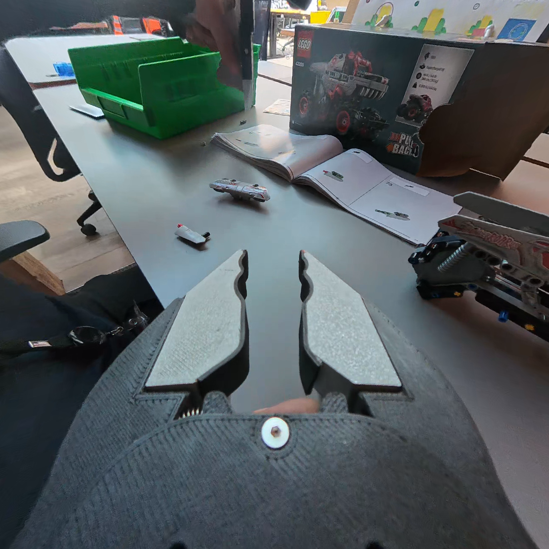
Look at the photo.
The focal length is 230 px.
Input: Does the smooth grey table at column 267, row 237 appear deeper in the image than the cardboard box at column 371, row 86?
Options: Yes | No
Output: No
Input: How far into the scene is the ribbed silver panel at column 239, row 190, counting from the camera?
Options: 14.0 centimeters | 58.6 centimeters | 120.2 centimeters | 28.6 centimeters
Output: 28.6 centimeters
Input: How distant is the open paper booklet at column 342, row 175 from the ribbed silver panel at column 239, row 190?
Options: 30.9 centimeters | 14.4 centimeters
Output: 14.4 centimeters
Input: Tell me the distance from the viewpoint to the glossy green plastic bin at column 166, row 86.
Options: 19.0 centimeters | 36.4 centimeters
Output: 36.4 centimeters
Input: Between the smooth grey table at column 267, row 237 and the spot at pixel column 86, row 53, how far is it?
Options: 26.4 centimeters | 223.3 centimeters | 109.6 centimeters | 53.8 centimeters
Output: 53.8 centimeters
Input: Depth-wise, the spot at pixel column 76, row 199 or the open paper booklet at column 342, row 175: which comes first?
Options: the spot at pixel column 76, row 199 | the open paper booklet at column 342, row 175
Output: the open paper booklet at column 342, row 175
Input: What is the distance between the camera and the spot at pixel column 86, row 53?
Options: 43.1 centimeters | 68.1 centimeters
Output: 43.1 centimeters
